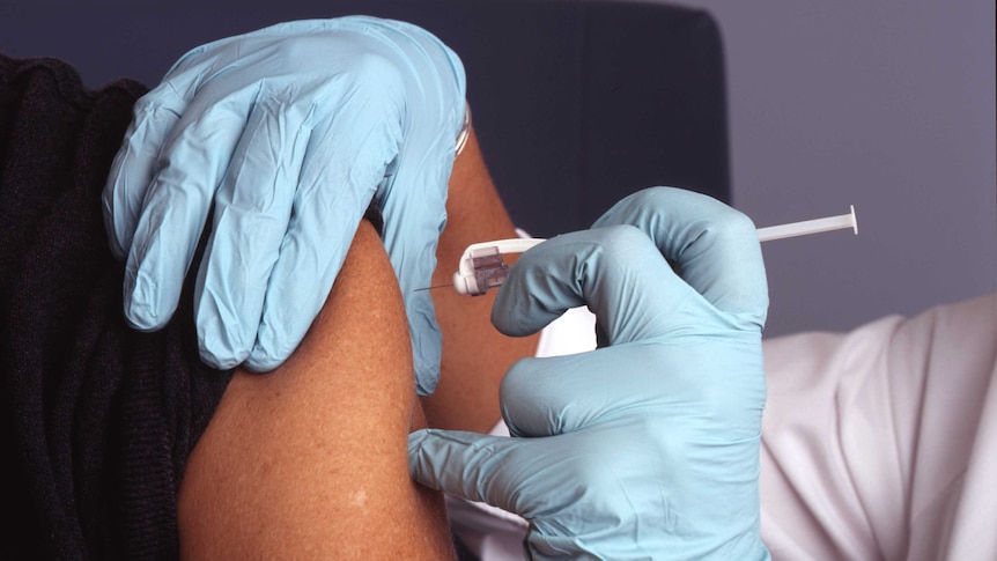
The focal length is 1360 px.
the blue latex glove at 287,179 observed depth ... 0.445m.
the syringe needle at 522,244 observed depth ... 0.470m.
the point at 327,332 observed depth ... 0.443m.
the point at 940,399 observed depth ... 0.514m.
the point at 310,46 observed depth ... 0.477m.
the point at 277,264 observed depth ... 0.447m.
